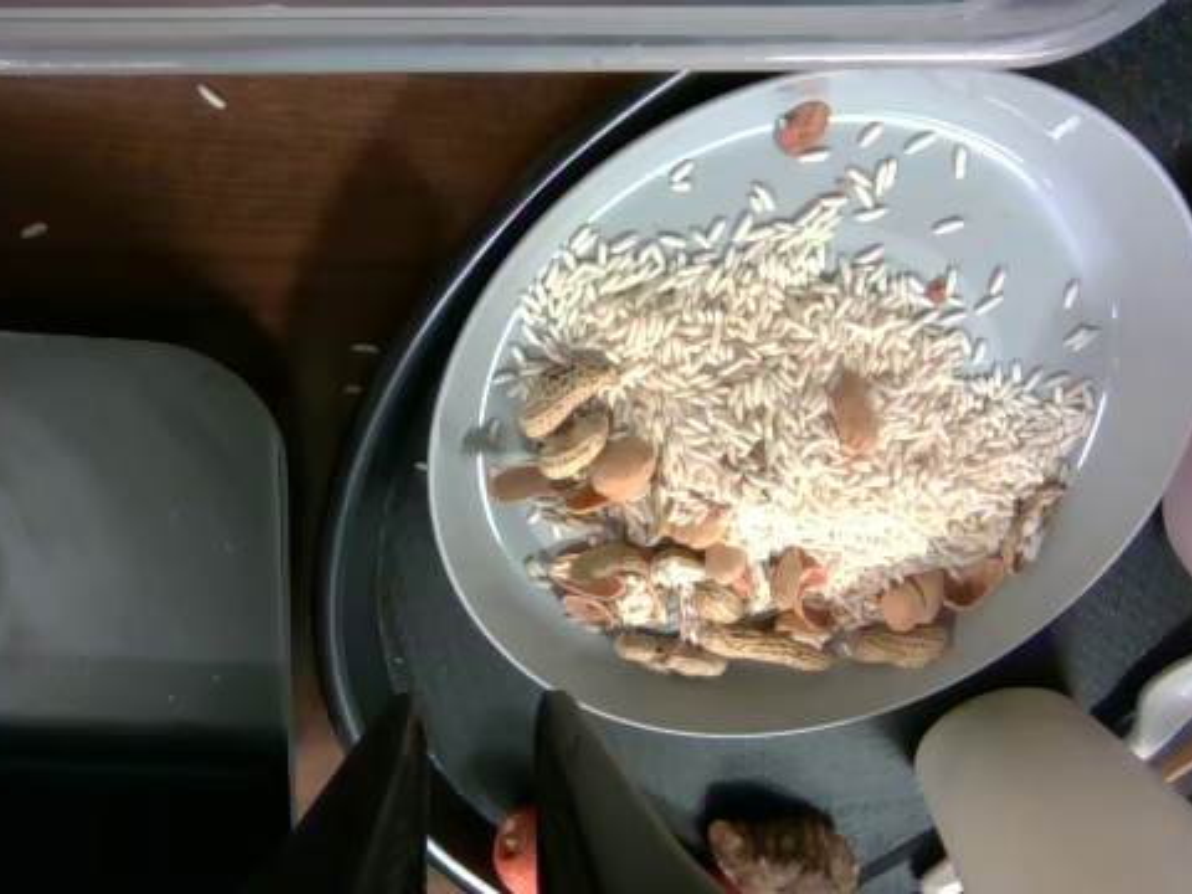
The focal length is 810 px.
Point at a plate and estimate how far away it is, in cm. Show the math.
Location: (1069, 202)
Edge pixels: (452, 581), (1187, 213)
Apparent size = sqrt((1187 - 452)^2 + (581 - 213)^2) = 822 px
Physical size: about 18.3 cm
Distance = focal length * physical size / apparent size = 810 * 18.3 / 822 = 18.0 cm
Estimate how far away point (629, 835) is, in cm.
6.2
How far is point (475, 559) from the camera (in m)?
0.21
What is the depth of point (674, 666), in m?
0.24
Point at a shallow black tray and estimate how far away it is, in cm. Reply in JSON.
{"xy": [401, 644], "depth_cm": 25.0}
